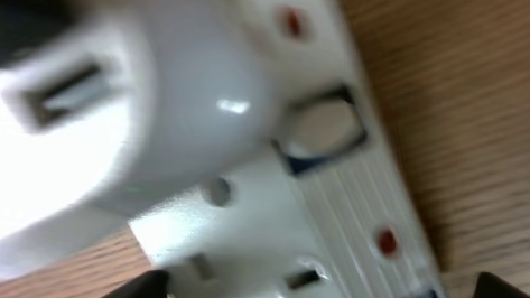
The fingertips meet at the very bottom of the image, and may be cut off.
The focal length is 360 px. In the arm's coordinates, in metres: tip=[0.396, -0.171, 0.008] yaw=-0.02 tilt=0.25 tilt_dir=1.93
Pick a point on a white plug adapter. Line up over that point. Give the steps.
White plug adapter: pixel (99, 78)
Where the gripper would land: (319, 289)
Error right in the image ≈ -0.030 m
Error up in the image ≈ 0.053 m
Image right, in the arm's axes = (cos(yaw), sin(yaw)) = (cos(-0.02), sin(-0.02)) = (1.000, -0.020)
Image up, in the arm's axes = (-sin(yaw), cos(yaw)) = (0.020, 1.000)
Move = error right · image right + error up · image up = -0.030 · (1.000, -0.020) + 0.053 · (0.020, 1.000) = (-0.029, 0.054) m
New position = tip + move = (0.396, -0.171) + (-0.029, 0.054) = (0.367, -0.117) m
Distance to move = √((-0.029)² + 0.054²) = 0.061 m
Lined up before the move (within 0.02 m)? 0.061 ≥ 0.02, so no
